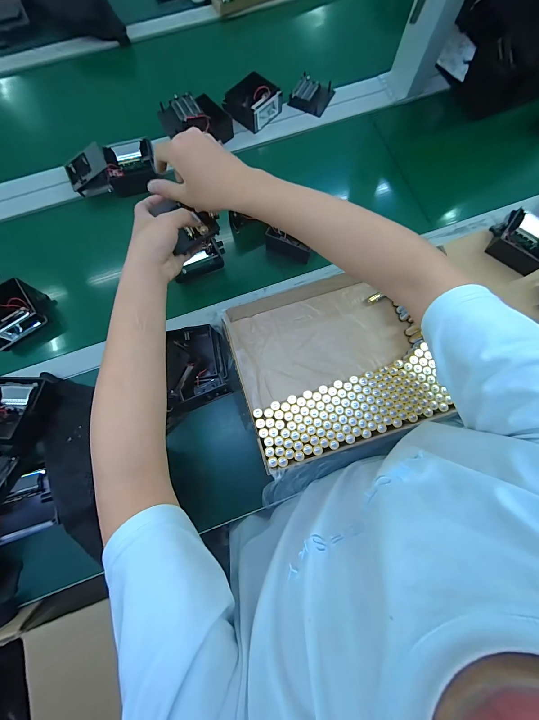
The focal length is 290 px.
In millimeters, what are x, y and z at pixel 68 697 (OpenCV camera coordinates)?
(-272, 455, 389)

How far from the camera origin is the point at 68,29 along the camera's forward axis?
0.669 meters

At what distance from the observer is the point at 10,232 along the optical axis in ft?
2.814

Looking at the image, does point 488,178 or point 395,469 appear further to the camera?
point 488,178

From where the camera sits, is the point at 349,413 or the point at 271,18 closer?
the point at 349,413

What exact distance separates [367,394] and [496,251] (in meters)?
0.361

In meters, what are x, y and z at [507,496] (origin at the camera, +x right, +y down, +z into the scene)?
(0.159, 0.091, 0.192)

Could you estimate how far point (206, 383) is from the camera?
16.30 inches

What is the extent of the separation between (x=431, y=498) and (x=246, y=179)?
0.390 m

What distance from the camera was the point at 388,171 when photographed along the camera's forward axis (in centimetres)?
77.5

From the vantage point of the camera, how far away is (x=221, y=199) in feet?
1.234

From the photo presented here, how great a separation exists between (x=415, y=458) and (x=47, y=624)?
20.93 inches

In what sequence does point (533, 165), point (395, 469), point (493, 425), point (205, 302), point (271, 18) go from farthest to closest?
point (271, 18) > point (533, 165) > point (205, 302) > point (395, 469) > point (493, 425)

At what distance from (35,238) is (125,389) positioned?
943mm

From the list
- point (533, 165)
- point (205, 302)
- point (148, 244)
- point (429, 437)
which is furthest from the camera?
point (533, 165)

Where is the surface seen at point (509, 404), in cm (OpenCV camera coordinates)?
(19.1, 3.5, 22.8)

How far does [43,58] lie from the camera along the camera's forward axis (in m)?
0.661

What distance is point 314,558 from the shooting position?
0.813 ft

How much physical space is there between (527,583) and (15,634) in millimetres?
581

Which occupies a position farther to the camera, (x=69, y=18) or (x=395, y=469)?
(x=69, y=18)

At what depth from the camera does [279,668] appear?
0.610ft

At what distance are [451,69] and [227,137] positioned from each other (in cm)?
48.2

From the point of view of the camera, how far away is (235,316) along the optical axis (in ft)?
1.595
